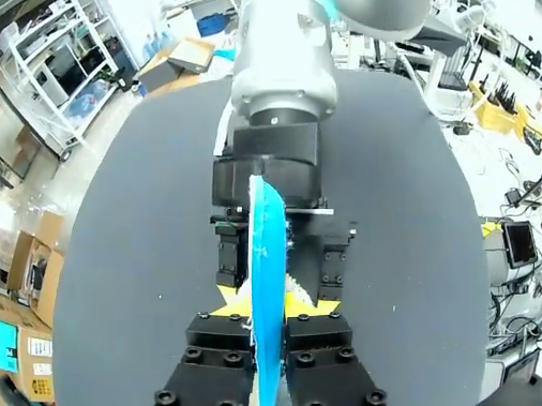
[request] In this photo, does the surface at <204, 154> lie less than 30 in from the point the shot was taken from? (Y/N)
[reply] Y
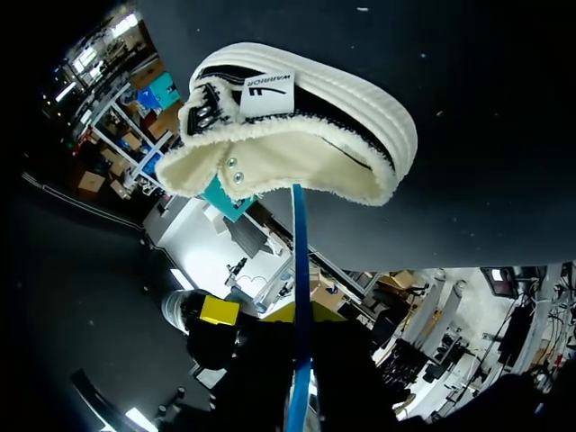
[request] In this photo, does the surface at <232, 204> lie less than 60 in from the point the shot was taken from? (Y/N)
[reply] Y
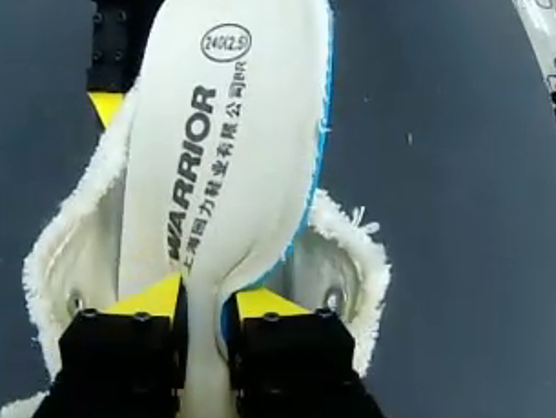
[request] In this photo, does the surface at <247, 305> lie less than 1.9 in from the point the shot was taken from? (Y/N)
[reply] N
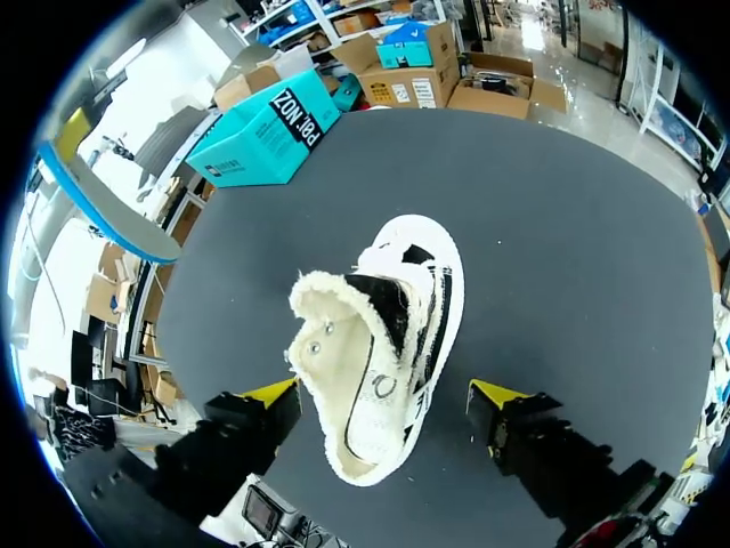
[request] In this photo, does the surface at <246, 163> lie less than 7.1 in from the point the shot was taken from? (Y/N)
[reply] N
